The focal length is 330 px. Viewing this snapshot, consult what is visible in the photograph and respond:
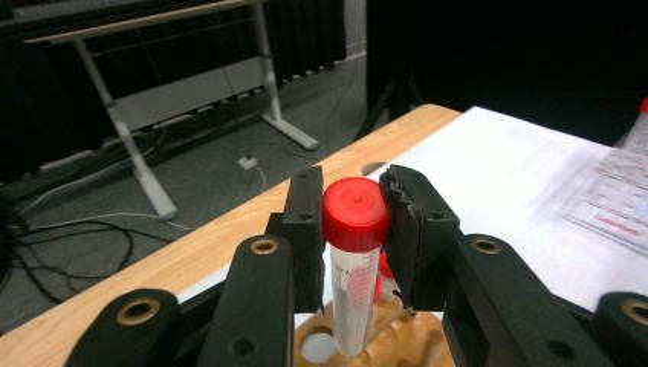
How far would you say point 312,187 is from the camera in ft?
0.30

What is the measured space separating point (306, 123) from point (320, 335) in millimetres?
1710

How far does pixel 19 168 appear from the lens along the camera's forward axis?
1.63 m

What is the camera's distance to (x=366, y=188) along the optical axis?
0.09m

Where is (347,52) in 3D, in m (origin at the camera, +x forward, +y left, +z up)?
(2.709, -0.193, 1.073)

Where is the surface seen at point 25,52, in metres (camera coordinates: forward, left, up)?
(1.489, 1.348, 0.592)

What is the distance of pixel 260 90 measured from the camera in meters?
2.32

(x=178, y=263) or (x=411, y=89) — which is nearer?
(x=178, y=263)

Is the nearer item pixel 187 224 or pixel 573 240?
pixel 573 240

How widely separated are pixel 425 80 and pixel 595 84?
67.7 centimetres

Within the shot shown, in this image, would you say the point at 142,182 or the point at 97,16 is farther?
the point at 142,182

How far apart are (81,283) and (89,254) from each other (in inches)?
5.54

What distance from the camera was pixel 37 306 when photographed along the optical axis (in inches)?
42.62

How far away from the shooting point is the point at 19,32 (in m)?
0.92

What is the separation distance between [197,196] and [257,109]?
854mm

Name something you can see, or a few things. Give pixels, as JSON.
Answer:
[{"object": "clear tube", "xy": [355, 288]}]

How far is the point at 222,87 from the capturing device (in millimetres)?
1665

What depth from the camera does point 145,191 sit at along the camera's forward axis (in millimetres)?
1469
